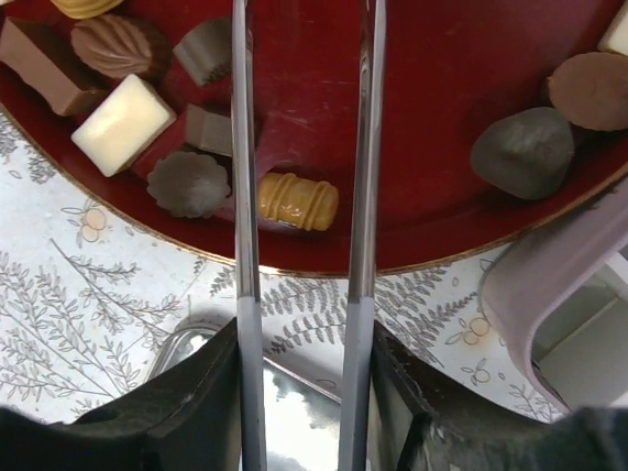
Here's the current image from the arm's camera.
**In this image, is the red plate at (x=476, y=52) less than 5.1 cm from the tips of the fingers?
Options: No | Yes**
No

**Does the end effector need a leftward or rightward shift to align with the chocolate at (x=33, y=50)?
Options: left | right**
left

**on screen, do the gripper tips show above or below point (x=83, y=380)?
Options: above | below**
above

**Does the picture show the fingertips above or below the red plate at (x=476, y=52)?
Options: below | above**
below

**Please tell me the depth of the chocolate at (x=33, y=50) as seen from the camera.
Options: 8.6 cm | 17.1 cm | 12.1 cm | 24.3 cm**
17.1 cm

